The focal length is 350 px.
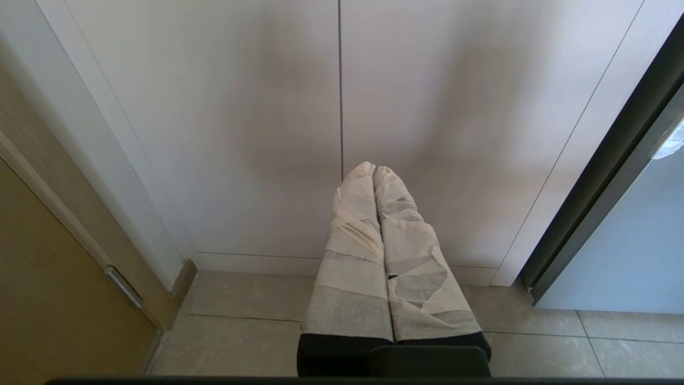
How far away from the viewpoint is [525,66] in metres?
0.605

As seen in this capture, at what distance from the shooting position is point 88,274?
2.218ft

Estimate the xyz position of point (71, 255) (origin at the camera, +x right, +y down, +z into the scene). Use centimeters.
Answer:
(-48.3, 10.8, 63.6)

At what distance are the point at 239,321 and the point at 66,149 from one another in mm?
616

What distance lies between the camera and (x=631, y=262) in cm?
85.7

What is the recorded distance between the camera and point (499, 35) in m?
0.570

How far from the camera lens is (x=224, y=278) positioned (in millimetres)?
1100

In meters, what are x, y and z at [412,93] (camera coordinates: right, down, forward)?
(0.133, -0.188, 0.649)

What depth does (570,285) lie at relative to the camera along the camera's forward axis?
94.1cm

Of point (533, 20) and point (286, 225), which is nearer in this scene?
point (533, 20)

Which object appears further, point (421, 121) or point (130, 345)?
point (130, 345)

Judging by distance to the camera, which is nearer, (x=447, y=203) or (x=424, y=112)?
(x=424, y=112)

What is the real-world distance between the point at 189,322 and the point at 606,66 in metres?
1.115

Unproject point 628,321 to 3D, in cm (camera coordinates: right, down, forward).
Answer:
(85.8, 37.5, 104.5)

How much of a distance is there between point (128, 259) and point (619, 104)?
3.398 feet

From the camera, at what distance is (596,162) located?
76.9 centimetres

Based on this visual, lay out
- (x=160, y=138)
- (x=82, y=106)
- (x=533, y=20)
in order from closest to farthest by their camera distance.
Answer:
(x=533, y=20) → (x=82, y=106) → (x=160, y=138)

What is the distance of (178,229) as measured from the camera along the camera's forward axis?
3.111 feet

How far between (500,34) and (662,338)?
3.438ft

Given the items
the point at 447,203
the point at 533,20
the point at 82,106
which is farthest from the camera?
the point at 447,203

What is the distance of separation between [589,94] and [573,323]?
720 millimetres

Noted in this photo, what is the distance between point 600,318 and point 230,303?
1.105m

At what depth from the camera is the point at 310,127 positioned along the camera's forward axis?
2.325 ft
